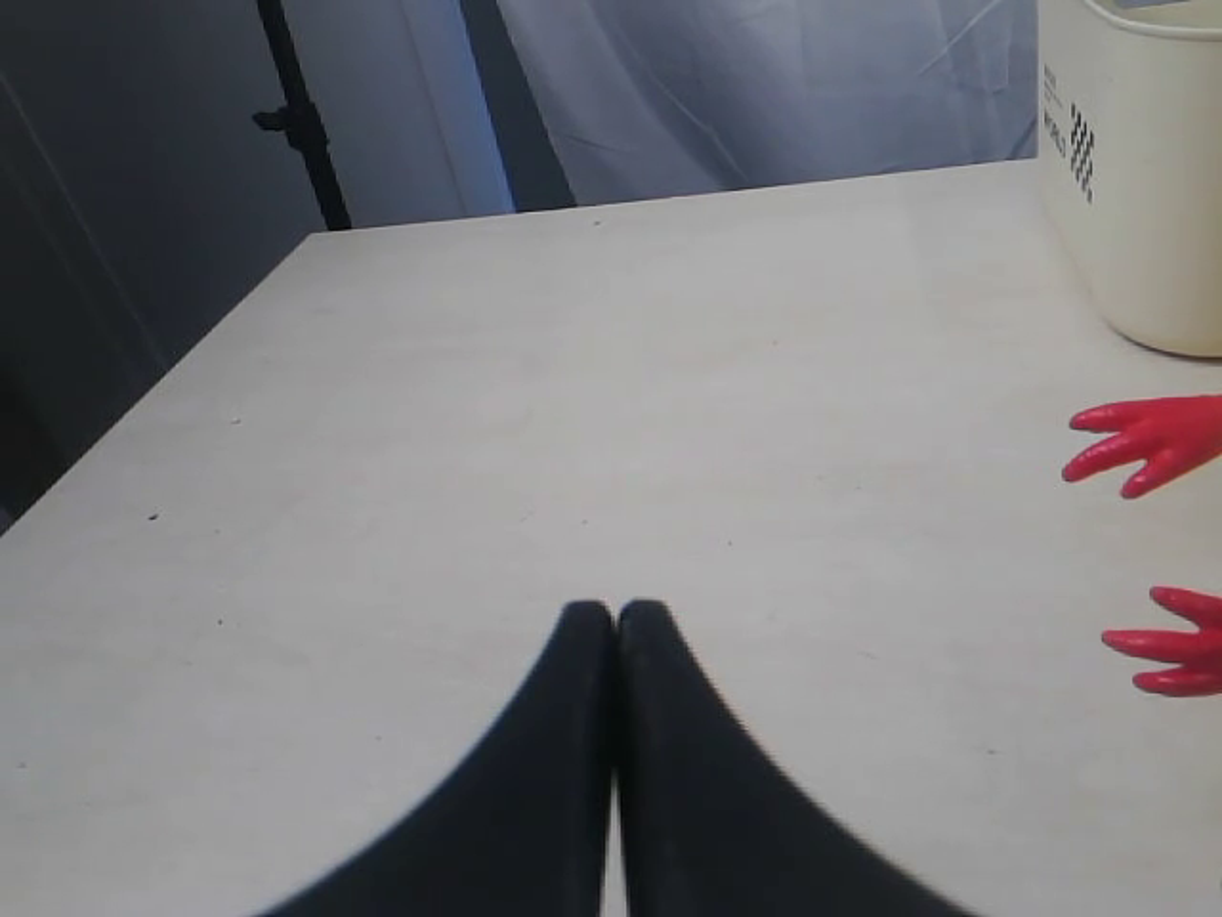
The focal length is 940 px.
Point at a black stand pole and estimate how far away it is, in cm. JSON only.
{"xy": [298, 119], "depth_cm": 79.1}
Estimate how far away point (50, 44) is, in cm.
104.1
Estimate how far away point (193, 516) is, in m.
0.46
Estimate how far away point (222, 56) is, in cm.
97.2
